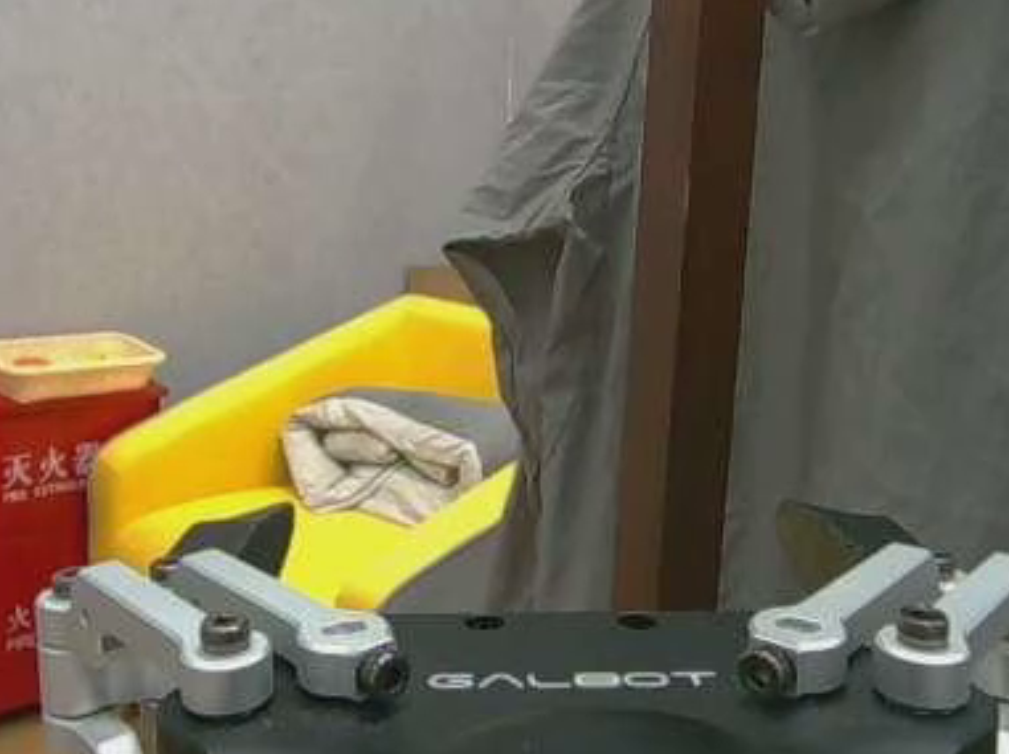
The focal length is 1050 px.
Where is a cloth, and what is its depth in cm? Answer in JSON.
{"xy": [387, 453], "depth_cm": 182.0}
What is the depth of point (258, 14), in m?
2.143
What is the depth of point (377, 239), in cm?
242.2
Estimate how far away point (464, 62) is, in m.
2.533
